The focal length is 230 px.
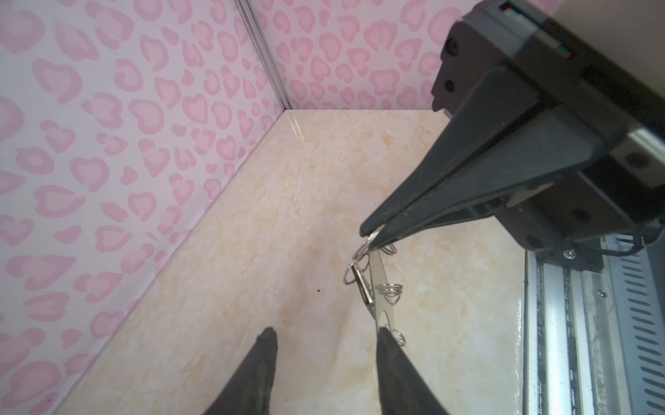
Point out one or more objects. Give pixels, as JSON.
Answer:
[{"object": "silver key", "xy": [359, 284]}]

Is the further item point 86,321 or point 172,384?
point 86,321

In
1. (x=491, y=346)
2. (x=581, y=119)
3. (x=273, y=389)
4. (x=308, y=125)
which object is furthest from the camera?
(x=308, y=125)

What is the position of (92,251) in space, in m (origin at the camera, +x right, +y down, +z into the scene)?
(-0.479, 0.085, 0.483)

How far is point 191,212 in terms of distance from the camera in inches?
25.66

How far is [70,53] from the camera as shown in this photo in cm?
41.6

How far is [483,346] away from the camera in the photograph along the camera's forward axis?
32.0 cm

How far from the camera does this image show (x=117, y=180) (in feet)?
1.642

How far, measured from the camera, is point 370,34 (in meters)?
0.617

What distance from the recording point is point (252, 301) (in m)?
0.458

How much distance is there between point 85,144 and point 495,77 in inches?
25.30

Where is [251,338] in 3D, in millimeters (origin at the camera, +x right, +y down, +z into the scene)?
(-127, 220, 417)

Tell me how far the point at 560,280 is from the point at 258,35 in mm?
893

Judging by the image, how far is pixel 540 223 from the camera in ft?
0.374

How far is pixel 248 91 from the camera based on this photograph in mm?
748

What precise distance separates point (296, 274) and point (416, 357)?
0.791 feet

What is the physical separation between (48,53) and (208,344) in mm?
549

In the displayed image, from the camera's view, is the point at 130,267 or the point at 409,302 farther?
the point at 130,267
